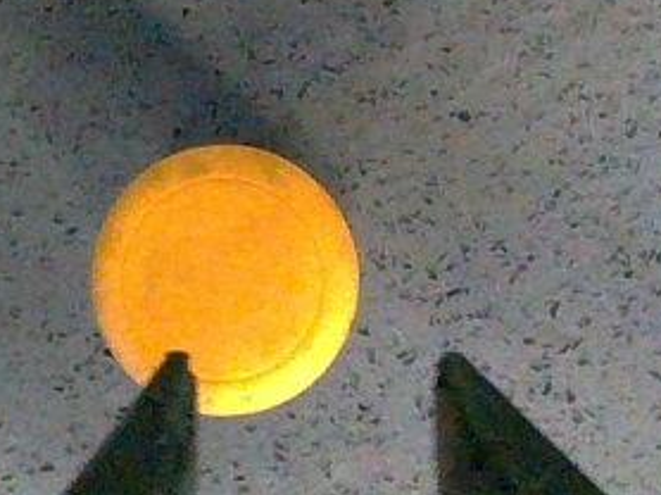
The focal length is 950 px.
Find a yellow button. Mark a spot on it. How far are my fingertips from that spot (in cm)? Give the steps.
Where the fingertips would meet: at (312, 381), depth ~ 10.0 cm
Yellow button: at (224, 251), depth ~ 12.9 cm
Forward = object depth - fingertip depth = 12.9 - 10.0 = 2.9 cm
Right of the fingertips ~ -1.0 cm
Down from the fingertips ~ -1.1 cm
Straight-line distance = sqrt(forward**2 + right**2 + down**2) = sqrt(2.9**2 + (-1.0)**2 + (-1.1)**2) = 3.3 cm
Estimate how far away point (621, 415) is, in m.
0.195
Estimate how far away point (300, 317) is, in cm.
12.8
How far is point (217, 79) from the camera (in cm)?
20.4
